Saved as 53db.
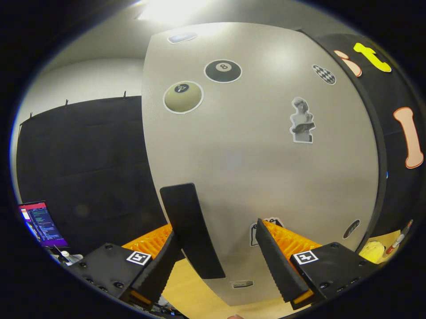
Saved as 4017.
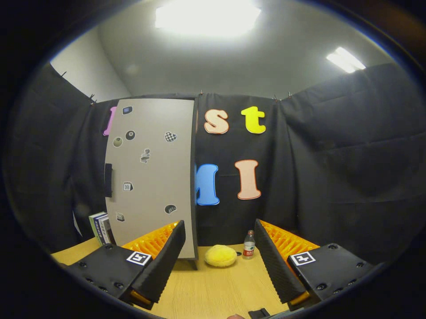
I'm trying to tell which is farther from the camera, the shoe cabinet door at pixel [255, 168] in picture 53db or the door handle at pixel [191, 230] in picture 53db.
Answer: shoe cabinet door
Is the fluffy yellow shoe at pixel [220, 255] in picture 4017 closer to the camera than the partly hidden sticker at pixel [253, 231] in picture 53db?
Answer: no
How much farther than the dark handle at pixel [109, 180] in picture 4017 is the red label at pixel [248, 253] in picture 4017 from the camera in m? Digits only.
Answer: 0.095
